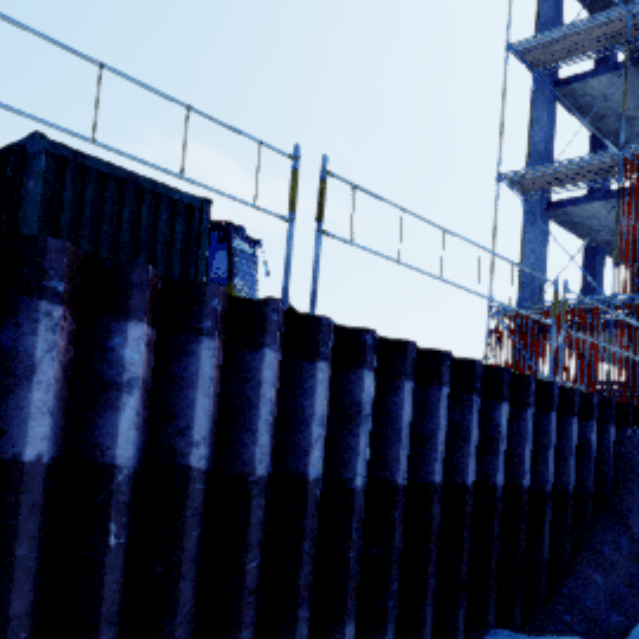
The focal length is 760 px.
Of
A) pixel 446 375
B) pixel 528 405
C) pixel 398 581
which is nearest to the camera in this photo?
pixel 398 581

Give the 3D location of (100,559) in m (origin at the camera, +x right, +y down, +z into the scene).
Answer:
(-1.25, 1.44, 4.65)

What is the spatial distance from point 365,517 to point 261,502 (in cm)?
122

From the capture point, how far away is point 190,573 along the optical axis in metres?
5.00

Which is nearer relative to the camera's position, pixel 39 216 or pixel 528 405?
pixel 528 405

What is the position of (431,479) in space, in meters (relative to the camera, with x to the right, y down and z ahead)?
(1.03, 1.46, 6.70)

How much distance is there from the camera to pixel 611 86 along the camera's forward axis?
22365 mm

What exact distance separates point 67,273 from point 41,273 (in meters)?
0.15

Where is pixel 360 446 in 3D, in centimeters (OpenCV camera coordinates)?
(35, 104, 611)

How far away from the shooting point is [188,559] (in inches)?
197

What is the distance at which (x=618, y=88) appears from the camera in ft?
79.0

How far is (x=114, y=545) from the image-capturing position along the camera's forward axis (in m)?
4.70

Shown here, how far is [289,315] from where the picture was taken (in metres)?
5.95

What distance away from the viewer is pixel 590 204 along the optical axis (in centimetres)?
2299

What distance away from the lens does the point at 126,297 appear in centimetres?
496

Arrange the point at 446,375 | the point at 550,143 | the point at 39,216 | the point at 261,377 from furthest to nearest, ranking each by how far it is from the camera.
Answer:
the point at 550,143 > the point at 39,216 > the point at 446,375 > the point at 261,377

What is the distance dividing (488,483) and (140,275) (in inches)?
160

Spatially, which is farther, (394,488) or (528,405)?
(528,405)

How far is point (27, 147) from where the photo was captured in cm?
1052

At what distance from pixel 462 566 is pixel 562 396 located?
266 cm

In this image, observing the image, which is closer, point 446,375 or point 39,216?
point 446,375

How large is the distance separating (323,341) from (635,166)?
58.1ft

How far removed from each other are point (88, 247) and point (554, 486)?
6655 mm
